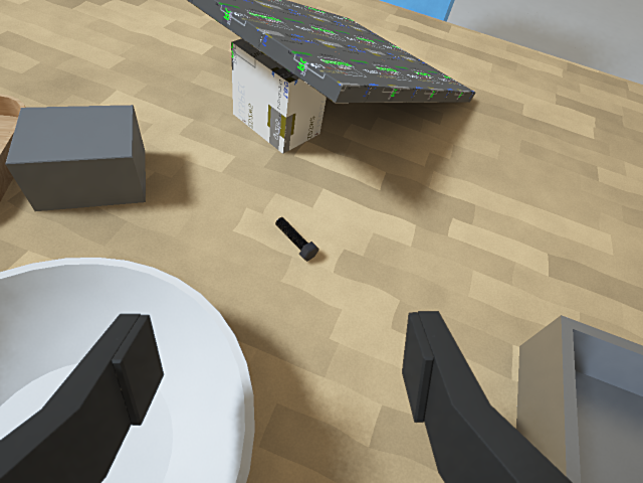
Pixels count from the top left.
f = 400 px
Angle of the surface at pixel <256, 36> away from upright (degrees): 22
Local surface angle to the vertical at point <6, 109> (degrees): 0
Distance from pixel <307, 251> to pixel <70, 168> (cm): 11.8
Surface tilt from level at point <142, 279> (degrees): 65
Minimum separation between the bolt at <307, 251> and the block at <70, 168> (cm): 7.1
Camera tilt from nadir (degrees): 38
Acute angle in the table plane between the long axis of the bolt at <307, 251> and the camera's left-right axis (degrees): 48
